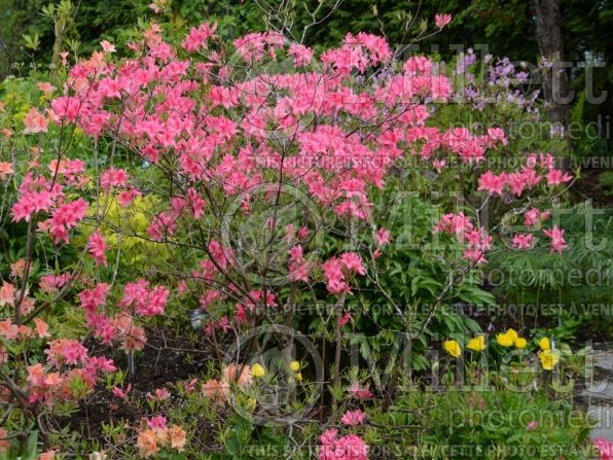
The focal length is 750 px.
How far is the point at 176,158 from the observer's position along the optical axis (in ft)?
9.10

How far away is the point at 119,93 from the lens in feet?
8.42

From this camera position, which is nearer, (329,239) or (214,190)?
(214,190)

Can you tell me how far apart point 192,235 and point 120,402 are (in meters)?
0.83

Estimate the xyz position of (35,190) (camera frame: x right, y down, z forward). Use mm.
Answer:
(-967, -139, 2656)

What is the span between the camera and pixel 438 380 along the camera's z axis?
11.5 feet

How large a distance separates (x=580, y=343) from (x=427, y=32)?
17.0 ft

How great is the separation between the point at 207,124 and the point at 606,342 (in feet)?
9.33

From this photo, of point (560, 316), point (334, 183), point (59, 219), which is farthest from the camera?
point (560, 316)

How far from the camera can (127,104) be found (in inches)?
108

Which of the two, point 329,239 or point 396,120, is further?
point 329,239

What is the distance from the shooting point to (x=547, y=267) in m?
4.59

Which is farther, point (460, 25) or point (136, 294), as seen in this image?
point (460, 25)

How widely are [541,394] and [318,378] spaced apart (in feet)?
3.00

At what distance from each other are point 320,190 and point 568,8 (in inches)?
238

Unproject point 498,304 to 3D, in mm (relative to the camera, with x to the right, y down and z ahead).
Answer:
(1171, 452, 4639)

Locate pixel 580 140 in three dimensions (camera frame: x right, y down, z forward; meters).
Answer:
(2.69, -0.88, 7.44)

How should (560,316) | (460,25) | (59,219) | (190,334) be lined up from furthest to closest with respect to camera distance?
1. (460,25)
2. (560,316)
3. (190,334)
4. (59,219)

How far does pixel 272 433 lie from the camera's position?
274 centimetres

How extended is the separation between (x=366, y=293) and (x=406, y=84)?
1174 mm

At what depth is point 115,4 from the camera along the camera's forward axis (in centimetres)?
1105

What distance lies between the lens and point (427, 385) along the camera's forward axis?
3.31m

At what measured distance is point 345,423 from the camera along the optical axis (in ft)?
9.33
